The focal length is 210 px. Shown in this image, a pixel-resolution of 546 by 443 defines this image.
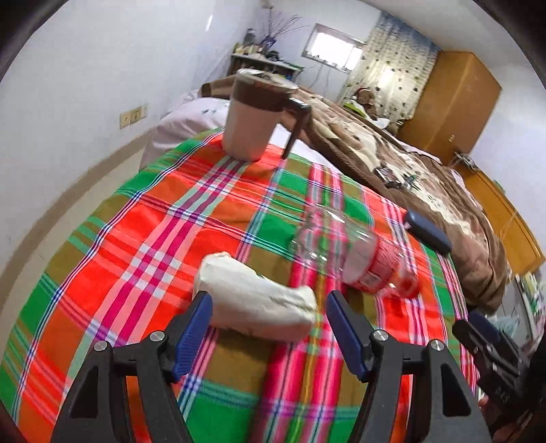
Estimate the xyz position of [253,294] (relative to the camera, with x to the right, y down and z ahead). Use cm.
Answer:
(-1.0, 3.4, 12.6)

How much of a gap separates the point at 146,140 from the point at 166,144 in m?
0.931

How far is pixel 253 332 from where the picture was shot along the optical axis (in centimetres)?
13.3

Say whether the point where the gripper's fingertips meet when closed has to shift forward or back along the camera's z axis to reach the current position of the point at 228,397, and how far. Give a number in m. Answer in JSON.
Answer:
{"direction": "back", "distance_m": 0.021}

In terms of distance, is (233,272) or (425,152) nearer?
(233,272)

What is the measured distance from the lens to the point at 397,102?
69.49 inches

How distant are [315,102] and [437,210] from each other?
0.914 m

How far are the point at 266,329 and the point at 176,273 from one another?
0.085 metres

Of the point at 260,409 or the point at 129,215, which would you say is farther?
the point at 129,215

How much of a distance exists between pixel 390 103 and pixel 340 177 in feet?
8.106

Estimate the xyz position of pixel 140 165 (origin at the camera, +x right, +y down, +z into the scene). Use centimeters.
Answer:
(-39.3, -22.4, 51.9)

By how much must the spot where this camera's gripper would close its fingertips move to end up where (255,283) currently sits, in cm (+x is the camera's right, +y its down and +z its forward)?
(-0.9, -0.7, 0.1)

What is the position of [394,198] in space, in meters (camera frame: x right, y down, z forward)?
(0.390, -0.128, 0.573)

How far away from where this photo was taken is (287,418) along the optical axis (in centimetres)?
10.8

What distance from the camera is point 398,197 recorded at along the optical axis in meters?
0.572

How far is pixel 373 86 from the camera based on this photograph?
1749 millimetres

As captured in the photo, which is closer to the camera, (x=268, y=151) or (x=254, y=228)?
(x=254, y=228)

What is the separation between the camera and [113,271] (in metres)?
0.138

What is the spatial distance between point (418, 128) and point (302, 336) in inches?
99.93

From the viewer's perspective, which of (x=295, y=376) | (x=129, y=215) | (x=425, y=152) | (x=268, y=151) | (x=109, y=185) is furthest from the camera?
(x=425, y=152)

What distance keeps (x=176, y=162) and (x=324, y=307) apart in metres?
0.255

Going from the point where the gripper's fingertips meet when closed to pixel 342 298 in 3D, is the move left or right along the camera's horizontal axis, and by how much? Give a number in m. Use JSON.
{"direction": "right", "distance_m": 0.038}

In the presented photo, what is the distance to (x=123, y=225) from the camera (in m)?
0.168

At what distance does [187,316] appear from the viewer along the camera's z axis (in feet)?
0.286

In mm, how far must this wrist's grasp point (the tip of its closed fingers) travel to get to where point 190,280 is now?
70

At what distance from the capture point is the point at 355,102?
188.9 cm

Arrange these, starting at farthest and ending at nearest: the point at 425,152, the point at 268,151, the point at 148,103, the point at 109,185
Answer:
the point at 425,152 > the point at 148,103 > the point at 109,185 > the point at 268,151
